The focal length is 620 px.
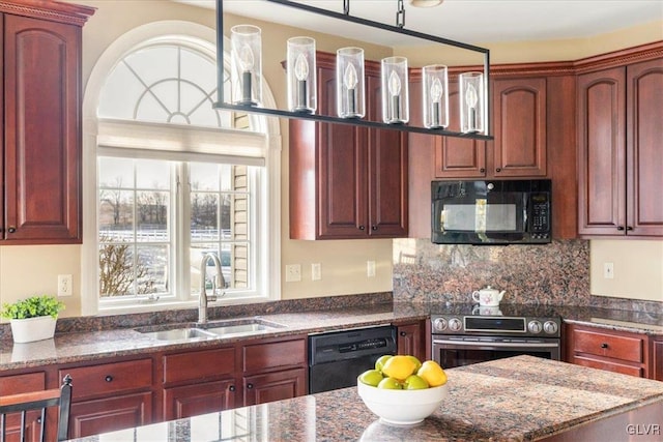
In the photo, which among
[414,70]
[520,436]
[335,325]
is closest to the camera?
[520,436]

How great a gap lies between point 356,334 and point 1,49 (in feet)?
7.45

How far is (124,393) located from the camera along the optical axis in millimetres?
2766

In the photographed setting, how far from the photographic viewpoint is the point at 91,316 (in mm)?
3262

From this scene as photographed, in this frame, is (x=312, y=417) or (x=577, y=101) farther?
(x=577, y=101)

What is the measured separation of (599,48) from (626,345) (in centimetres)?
199

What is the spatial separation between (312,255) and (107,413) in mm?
1770

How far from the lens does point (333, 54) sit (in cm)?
392

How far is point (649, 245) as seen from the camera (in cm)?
393

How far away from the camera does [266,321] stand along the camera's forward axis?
3568 millimetres

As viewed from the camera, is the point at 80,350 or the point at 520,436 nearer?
the point at 520,436

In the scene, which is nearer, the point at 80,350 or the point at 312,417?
the point at 312,417

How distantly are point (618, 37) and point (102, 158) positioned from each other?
3.32 meters

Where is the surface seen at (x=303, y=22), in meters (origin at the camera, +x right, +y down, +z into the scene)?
(-0.18, -1.27, 3.95)

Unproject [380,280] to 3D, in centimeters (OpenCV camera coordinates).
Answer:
(36, 43, 449)

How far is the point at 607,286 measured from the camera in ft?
13.5

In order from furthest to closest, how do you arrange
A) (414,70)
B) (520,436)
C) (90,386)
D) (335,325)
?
(414,70) → (335,325) → (90,386) → (520,436)

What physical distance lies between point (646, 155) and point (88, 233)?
321cm

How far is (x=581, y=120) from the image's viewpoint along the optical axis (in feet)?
13.0

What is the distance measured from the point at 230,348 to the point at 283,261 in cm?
102

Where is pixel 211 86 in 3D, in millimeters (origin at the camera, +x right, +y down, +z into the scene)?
(-740, -833, 3818)

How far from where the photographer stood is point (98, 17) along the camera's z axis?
130 inches

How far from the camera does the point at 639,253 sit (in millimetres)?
3973
